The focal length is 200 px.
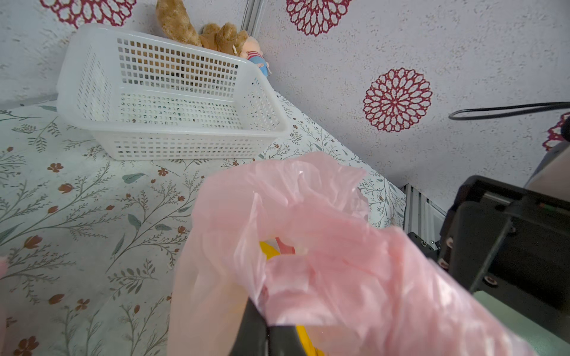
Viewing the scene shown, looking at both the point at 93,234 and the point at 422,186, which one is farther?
the point at 422,186

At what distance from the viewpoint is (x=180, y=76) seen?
0.466 meters

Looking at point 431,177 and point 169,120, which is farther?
point 431,177

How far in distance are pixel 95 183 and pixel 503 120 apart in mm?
854

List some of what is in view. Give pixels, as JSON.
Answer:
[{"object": "white mesh basket", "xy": [172, 101]}, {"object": "yellow strip", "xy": [267, 249]}]

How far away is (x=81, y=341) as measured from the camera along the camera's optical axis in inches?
8.22

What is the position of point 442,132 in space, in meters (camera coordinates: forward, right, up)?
(0.554, 0.480, 0.115)

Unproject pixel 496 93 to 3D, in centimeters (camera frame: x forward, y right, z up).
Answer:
(46.3, 52.5, 17.9)

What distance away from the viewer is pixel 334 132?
71.7 cm

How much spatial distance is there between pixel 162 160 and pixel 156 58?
22.3 cm

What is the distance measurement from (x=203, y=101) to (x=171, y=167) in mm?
213

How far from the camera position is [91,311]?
22.4cm

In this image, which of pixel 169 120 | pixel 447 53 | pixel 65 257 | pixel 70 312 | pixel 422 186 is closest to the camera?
pixel 70 312

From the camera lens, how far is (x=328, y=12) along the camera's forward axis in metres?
0.571

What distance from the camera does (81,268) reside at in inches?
9.52

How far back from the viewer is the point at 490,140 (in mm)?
506

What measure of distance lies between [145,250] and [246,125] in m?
0.334

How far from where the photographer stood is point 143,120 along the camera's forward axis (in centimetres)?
40.3
